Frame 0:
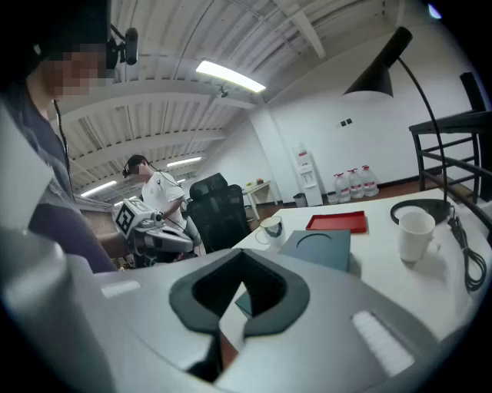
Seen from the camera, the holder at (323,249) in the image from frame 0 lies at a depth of 8 in.
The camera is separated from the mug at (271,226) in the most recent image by 14 in.
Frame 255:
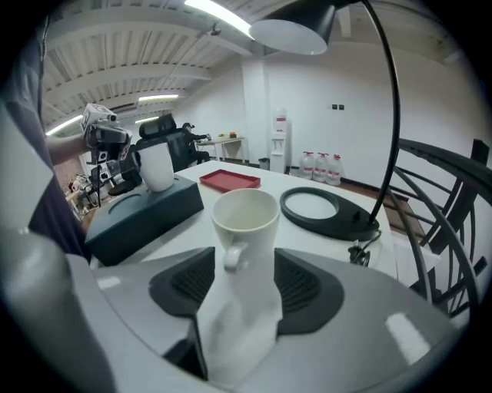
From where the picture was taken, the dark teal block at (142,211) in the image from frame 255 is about 6 in away.
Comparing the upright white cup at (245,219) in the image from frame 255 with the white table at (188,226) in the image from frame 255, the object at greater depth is the white table.
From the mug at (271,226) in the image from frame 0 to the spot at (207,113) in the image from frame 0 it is 128 in.
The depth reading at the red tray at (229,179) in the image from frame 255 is 16 in.
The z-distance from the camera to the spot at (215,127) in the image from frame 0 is 136 in.
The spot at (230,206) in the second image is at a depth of 6 in.
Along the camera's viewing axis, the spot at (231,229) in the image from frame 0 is 38 in out.
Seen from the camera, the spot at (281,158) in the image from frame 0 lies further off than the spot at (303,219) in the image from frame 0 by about 85 in.
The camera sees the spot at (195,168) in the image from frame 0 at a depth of 199 in.
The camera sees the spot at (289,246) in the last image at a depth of 6 in.
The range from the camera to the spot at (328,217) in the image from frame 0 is 16 in.
